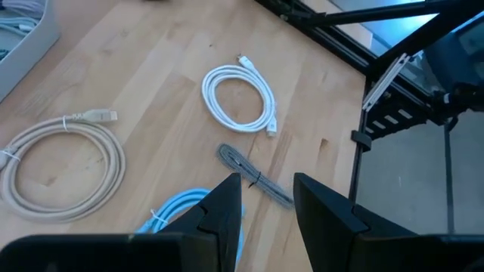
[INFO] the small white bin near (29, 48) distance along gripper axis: 25.2 cm
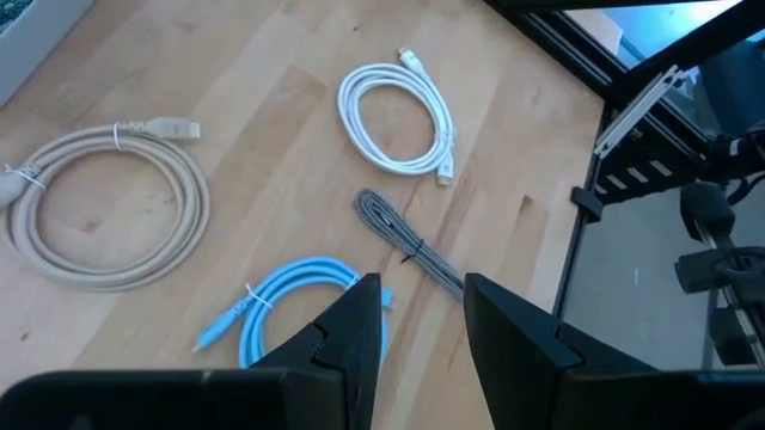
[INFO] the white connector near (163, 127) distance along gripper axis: 24.8 cm
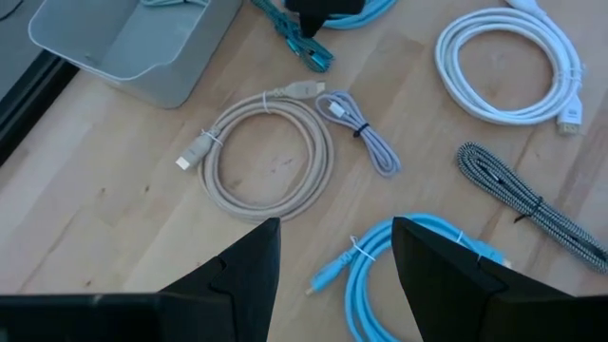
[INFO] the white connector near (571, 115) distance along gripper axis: 21.5 cm
